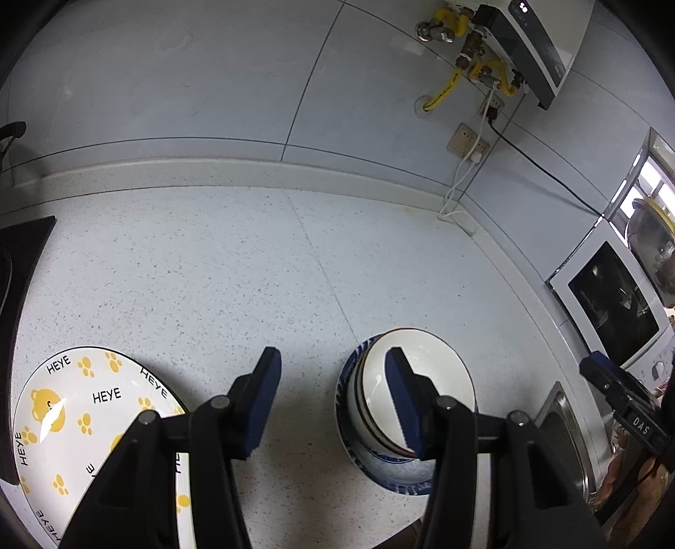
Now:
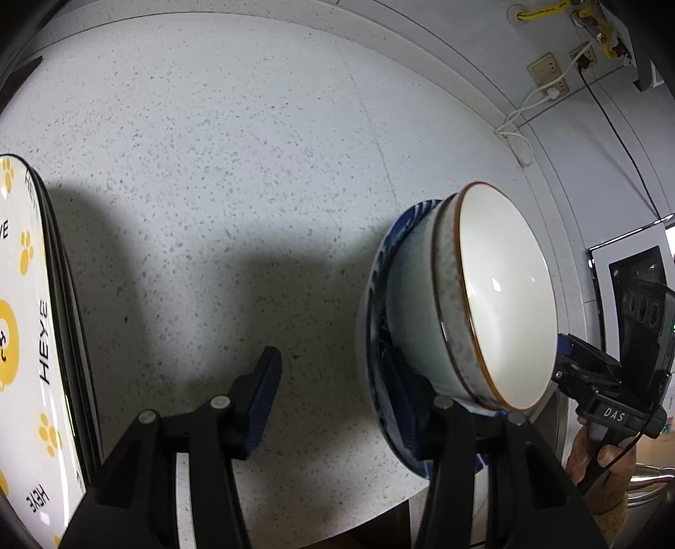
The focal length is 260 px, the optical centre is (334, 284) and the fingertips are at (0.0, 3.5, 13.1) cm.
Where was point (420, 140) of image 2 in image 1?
[368, 273]
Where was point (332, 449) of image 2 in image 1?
[343, 492]
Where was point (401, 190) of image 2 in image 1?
[357, 324]
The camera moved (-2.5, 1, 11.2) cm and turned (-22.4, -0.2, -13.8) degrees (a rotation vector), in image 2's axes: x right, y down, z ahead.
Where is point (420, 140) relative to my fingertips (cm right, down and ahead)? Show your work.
Match in image 1: (368, 273)
Lens distortion: too large to triangulate
Estimated depth ≈ 24.7 cm
Right of the camera ≈ 9.7 cm
Down from the camera ≈ -16.1 cm
Offset = (right, down, depth) - fingertips = (9.7, -16.1, 24.7) - (0.0, 3.5, 13.1) = (9.7, -19.6, 11.6) cm
Between the fingers? no
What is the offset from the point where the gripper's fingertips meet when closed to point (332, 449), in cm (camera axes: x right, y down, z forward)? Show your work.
Match in image 1: (343, 492)
Lens distortion: too large to triangulate
Estimated depth ≈ 12.5 cm
Right of the camera ≈ -0.1 cm
Down from the camera ≈ 9.3 cm
Offset = (right, down, depth) - fingertips = (-0.1, 9.3, 12.5) - (0.0, 3.5, 13.1) = (-0.1, 5.8, -0.6) cm
Between the fingers? no
